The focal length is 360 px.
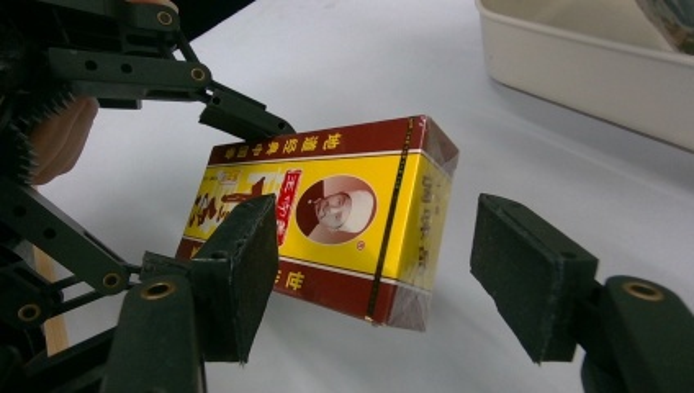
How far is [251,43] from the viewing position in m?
0.357

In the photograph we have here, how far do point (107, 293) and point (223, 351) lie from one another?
0.246 ft

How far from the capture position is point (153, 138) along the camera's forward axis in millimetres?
300

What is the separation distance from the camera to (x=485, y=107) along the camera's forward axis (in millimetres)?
216

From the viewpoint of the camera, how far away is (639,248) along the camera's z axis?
144 millimetres

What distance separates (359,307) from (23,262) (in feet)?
0.339

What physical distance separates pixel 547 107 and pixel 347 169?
0.155 meters

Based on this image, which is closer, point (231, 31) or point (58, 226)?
point (58, 226)

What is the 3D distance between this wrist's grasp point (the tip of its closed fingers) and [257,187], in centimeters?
5.1

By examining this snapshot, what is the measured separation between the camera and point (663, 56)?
13.6cm

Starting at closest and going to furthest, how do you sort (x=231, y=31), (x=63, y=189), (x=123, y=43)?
(x=123, y=43) < (x=63, y=189) < (x=231, y=31)

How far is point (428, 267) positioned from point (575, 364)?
79 mm

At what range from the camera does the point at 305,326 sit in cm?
16.5

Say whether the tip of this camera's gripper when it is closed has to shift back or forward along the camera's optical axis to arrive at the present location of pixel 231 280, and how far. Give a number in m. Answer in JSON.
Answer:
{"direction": "back", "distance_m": 0.049}

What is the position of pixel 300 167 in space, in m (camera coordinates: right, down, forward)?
(-0.016, -0.010, 0.125)

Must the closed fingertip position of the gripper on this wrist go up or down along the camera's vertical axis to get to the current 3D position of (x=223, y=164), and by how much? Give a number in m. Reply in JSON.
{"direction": "up", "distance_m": 0.023}

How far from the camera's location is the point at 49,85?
0.372 feet

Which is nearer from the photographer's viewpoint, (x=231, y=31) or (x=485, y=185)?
(x=485, y=185)

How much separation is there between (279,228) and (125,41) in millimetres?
87

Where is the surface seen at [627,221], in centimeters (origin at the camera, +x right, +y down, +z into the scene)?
(12.2, 1.1, 15.2)

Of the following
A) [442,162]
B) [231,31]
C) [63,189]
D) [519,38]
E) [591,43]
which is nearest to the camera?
[442,162]

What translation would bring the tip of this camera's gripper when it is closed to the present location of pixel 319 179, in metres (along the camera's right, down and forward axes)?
(-0.017, -0.014, 0.003)

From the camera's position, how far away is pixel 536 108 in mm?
204

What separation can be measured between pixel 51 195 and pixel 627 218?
1.289ft

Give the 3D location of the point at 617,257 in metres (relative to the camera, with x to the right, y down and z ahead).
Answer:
(0.112, 0.025, 0.144)

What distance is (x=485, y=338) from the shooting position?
0.462ft

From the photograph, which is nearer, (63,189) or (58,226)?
(58,226)
